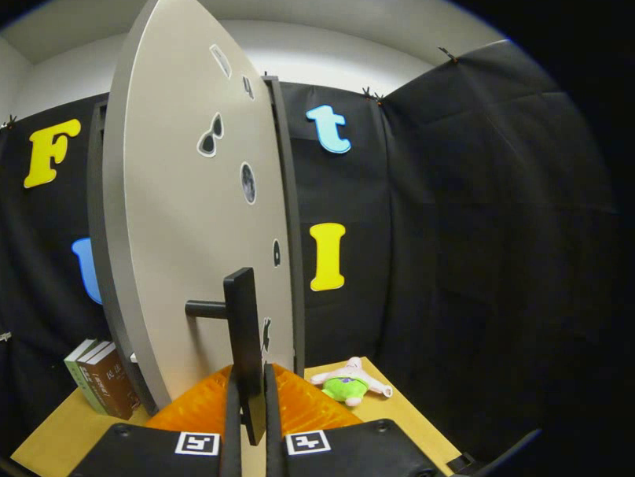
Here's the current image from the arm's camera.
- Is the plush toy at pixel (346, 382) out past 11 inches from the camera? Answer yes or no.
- Yes.
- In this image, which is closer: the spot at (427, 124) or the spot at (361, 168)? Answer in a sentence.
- The spot at (427, 124) is nearer the lens.
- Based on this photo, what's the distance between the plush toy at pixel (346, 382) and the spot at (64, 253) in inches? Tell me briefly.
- Best guess: 42.1 inches.
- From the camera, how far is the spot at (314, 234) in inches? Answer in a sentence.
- Its depth is about 42.8 inches.
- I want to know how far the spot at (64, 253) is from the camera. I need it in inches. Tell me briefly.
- 22.0 inches, roughly.
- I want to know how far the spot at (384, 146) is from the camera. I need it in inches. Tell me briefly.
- Roughly 47.3 inches.
